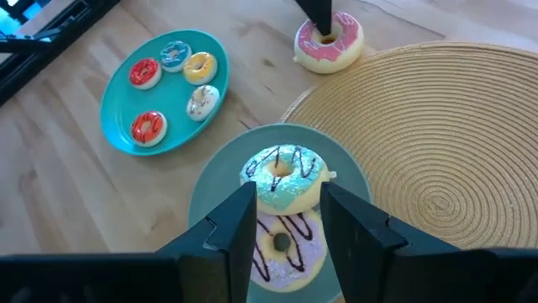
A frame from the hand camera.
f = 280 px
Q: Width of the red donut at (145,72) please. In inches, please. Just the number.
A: 2.0
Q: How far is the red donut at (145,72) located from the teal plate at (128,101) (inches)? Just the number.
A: 1.9
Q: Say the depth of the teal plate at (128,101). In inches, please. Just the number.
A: 15.9
